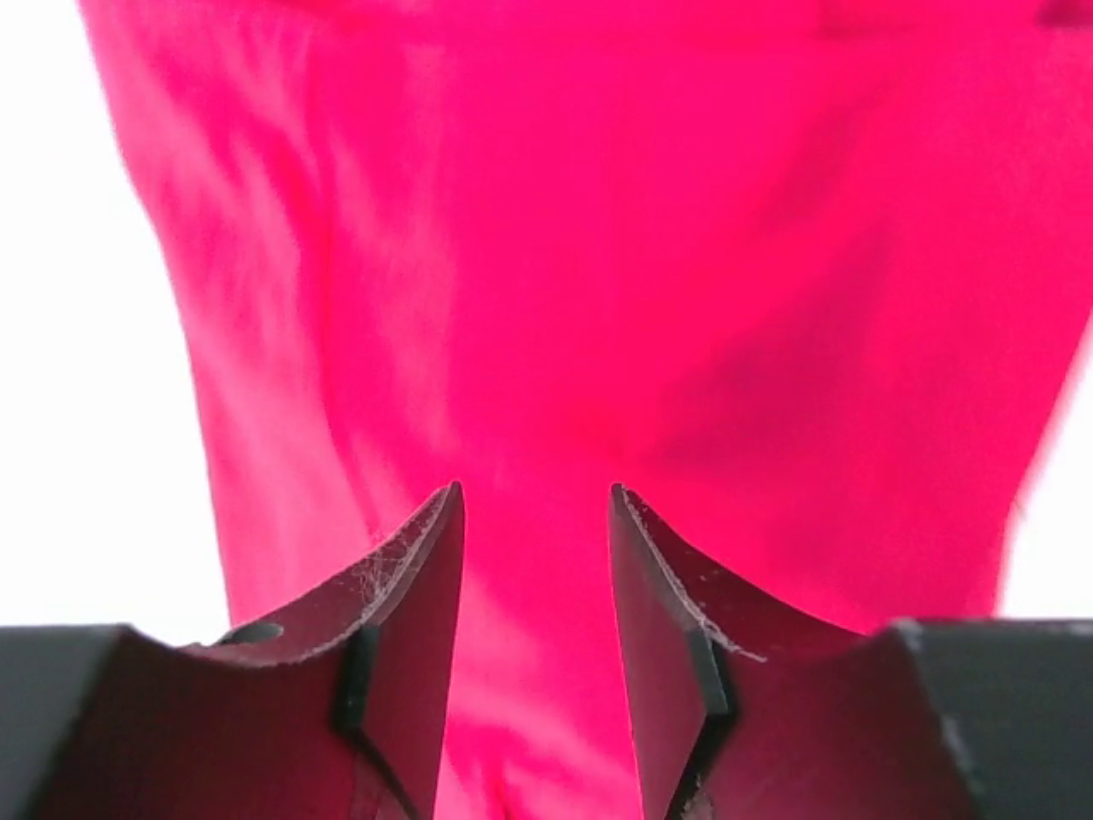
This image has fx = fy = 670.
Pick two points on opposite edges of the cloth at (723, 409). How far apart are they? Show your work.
Physical size ≈ 24.3 cm
Edge pixels: (198, 409), (1052, 409)
Apparent size = 1052 - 198 = 854 px
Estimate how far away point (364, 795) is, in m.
0.07
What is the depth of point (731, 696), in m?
0.06
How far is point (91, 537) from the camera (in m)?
0.28
